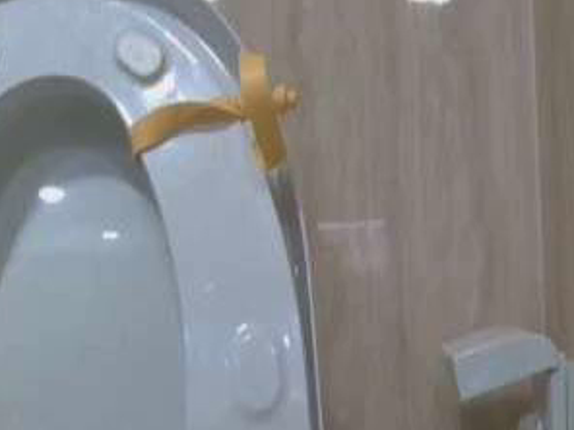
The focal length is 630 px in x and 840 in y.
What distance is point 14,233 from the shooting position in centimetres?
52.2

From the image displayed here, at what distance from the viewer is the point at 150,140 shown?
469mm

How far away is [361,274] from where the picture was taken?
729 mm

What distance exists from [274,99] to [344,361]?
349 mm

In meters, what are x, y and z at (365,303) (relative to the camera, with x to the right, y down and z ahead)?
(0.093, 0.077, 0.723)

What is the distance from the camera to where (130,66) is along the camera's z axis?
1.615 ft

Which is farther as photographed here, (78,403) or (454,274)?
(454,274)

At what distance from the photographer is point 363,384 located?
71.1cm

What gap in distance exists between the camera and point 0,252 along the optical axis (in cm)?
51.8

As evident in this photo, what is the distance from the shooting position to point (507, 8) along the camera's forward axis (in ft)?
2.50

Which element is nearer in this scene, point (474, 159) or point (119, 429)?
point (119, 429)

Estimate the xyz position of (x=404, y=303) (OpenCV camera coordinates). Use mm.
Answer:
(138, 77, 717)

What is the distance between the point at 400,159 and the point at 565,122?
19.3 centimetres

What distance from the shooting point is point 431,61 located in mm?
760

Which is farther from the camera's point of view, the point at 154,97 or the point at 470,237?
the point at 470,237

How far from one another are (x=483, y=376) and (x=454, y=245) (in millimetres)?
159

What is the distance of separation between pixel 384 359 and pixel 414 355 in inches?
1.34

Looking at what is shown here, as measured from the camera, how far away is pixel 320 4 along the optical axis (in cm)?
78.4

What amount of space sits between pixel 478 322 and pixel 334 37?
1.014 ft

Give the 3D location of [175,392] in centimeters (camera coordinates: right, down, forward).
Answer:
(-8.1, 10.0, 48.1)

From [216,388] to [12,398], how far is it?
0.18 meters
